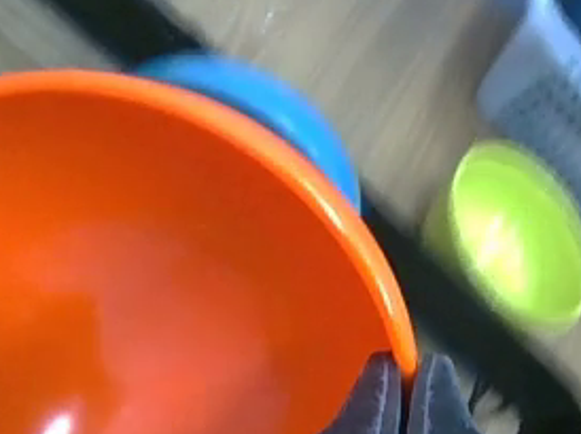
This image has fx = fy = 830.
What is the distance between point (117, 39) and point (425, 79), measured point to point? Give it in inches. 10.3
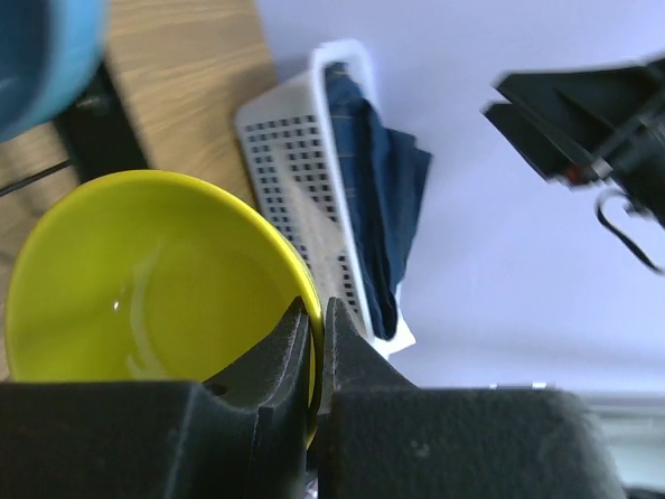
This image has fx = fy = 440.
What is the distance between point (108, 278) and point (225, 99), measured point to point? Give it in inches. 11.9
